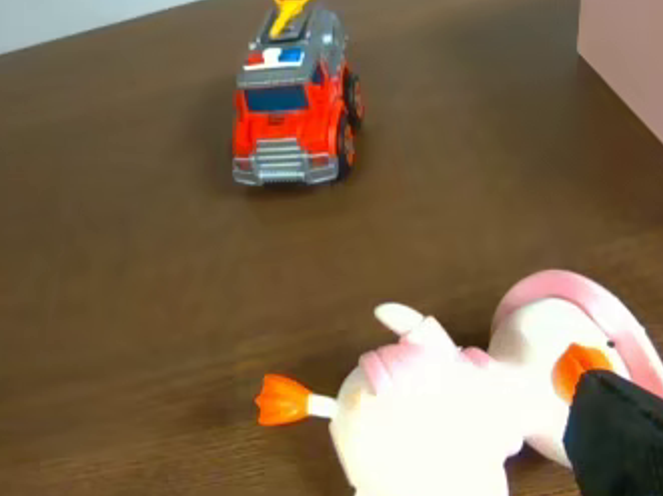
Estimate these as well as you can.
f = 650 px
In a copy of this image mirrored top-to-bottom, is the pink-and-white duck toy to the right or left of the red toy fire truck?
right

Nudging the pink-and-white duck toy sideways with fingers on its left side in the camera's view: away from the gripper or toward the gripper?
away from the gripper

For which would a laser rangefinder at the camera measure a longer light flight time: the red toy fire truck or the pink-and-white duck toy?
the red toy fire truck

